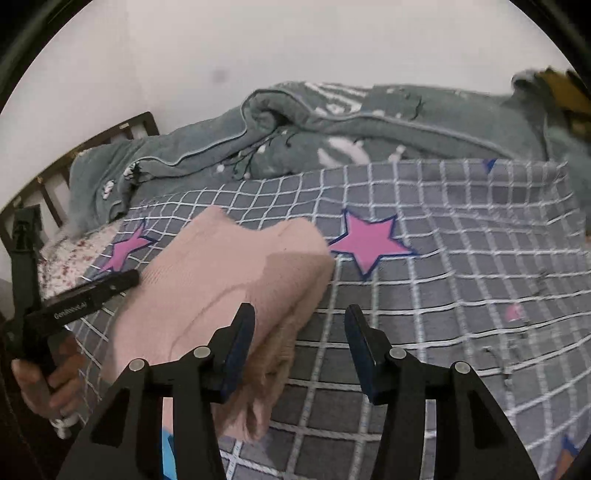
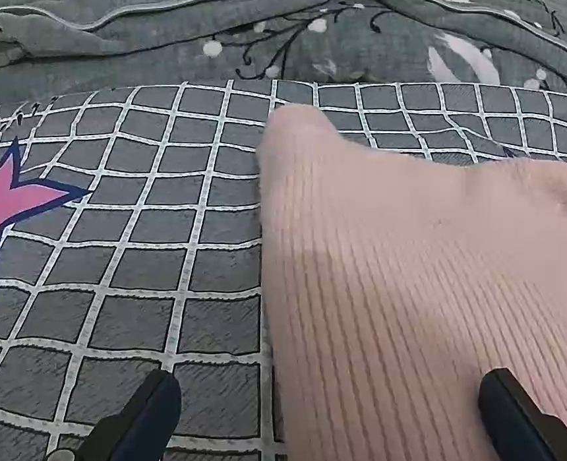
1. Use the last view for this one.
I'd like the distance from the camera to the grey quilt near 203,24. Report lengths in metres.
Somewhere near 0.38m.
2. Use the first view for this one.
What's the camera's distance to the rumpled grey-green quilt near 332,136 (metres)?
It's about 0.38m away.
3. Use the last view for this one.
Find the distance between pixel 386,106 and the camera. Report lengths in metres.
Somewhere near 0.38m.
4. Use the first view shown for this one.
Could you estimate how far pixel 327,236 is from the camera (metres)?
Estimated at 0.31m.
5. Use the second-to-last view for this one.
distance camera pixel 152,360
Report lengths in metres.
0.13m or so.
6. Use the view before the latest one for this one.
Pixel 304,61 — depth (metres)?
About 0.58m from the camera.
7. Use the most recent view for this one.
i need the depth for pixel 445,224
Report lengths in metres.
About 0.17m.
